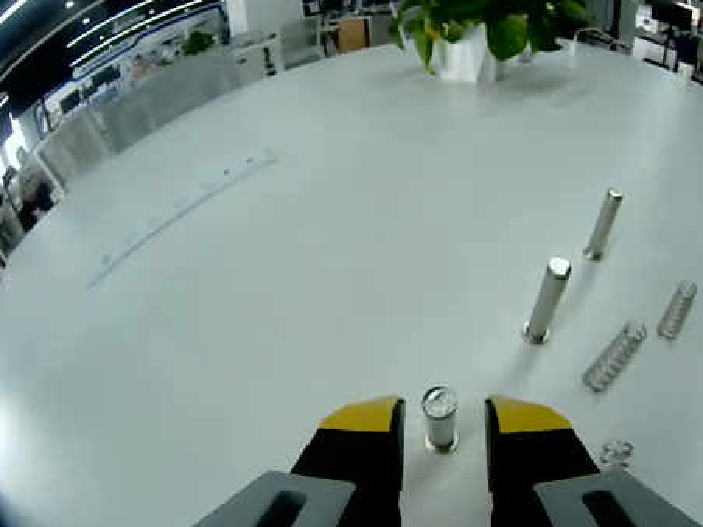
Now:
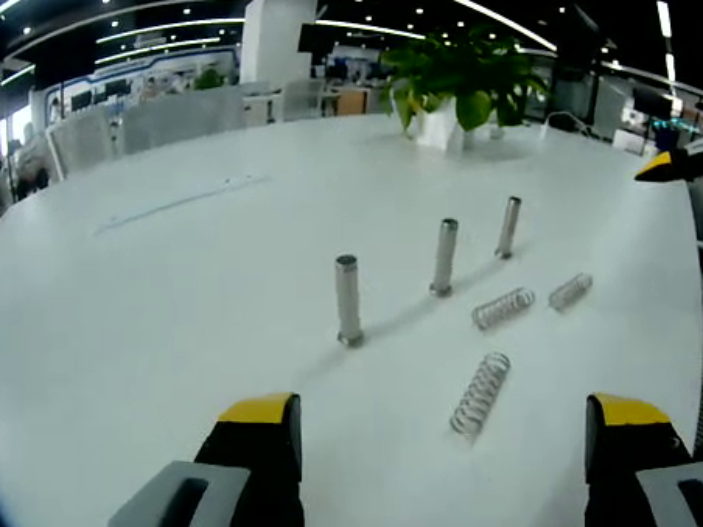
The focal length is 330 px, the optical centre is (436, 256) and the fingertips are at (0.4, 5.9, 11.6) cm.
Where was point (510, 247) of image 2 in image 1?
[602, 247]
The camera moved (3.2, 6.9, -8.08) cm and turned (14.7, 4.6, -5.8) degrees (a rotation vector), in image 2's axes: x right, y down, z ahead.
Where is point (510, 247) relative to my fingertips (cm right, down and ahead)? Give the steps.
In image 1: (602, 247)
Lens distortion: large, but it has little effect on this depth
Corrected for the turn = (602, 247) rotated by (-14.7, -4.6, 5.8) degrees = (570, 347)
Parallax in y = 347 − 247 = 100 px
Pixels from centre = 347 − 256 = 91 px
Depth = (focal length × move down − pixels from centre × move ahead) / parallax = (330 × 6.9 − 91 × (-8.08)) / 100 = (2277 − (-735.28)) / 100 = 3012.28 / 100 = 30.1 cm
Right of the camera = (x − centre x) × depth / focal length = (510 − 436) × 30.1 / 330 = 6.7 cm
Down from the camera = (y − centre y) × depth / focal length = (247 − 256) × 30.1 / 330 = -0.8 cm
Offset = (right, down, depth) − fingertips = (6.7, -0.8, 30.1) − (0.4, 5.9, 11.6) = (6.3, -6.7, 18.5) cm
Would closing now pinch that exact spot? no
